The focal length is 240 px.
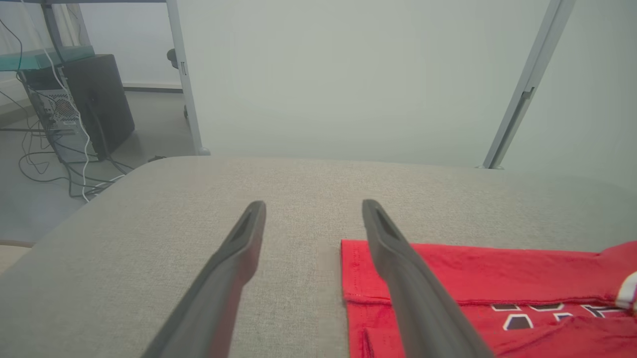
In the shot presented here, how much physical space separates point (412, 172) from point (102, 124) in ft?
5.005

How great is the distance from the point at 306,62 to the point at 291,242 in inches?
22.56

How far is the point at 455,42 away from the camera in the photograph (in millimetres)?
637

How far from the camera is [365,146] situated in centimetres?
80.3

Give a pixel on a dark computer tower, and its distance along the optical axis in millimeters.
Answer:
[95,104], 1150 millimeters

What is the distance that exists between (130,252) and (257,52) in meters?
0.604

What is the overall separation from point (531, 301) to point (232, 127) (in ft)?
2.621

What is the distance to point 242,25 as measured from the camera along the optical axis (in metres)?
0.629

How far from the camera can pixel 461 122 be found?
752 millimetres

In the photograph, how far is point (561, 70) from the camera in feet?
2.173

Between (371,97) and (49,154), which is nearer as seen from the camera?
(371,97)

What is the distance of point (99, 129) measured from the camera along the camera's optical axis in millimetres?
1163

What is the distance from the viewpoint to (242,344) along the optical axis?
0.195 metres

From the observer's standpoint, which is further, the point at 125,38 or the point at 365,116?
the point at 125,38

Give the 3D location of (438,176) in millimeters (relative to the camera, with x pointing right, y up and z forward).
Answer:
(222, 27, 450)

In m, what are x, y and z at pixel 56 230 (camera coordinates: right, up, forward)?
(-0.339, -0.052, 0.299)

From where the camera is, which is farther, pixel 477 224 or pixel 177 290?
pixel 477 224

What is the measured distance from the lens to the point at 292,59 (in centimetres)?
67.2
